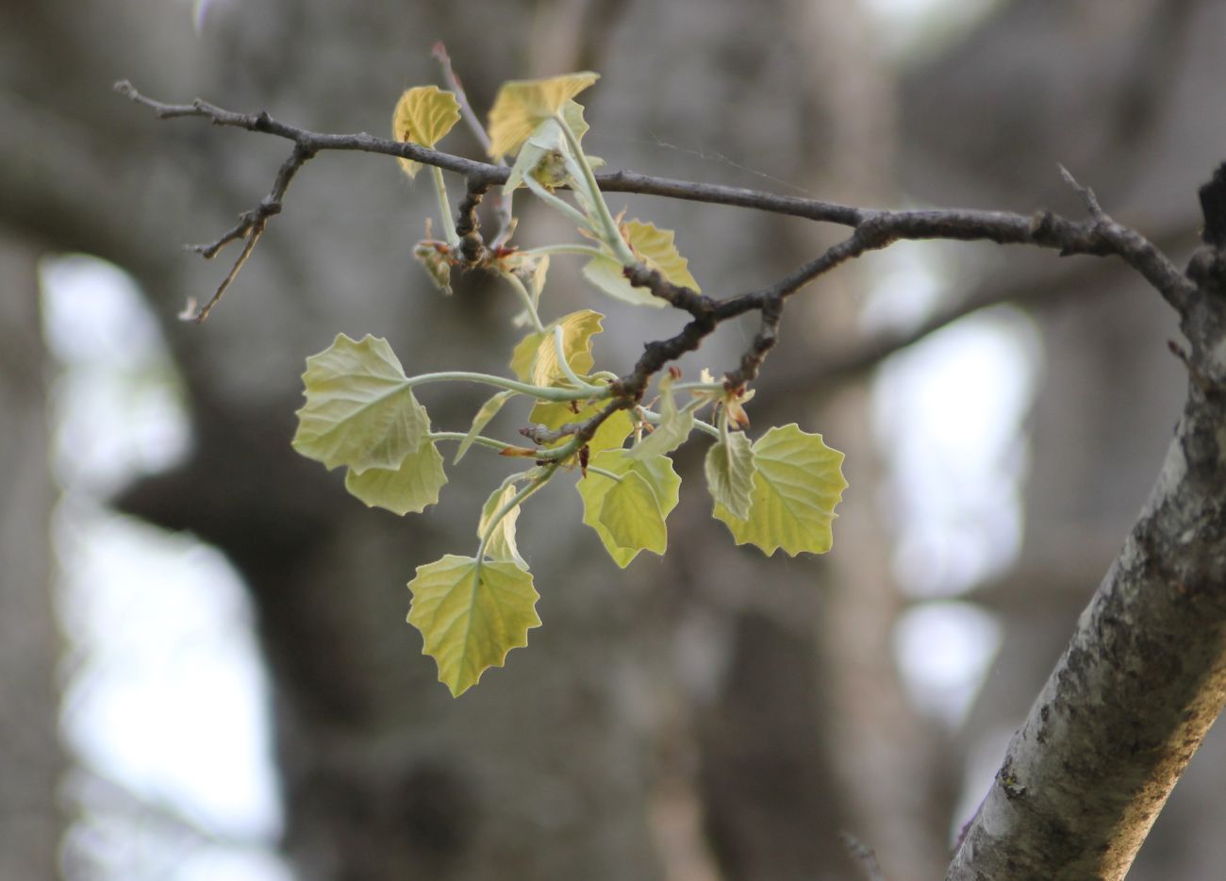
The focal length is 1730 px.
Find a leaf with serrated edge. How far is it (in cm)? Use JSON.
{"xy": [358, 407], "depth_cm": 39.7}
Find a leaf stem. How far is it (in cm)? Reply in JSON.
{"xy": [511, 386], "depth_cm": 37.5}
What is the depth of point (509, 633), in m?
0.424
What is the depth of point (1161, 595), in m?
0.354
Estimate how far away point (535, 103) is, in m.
0.377
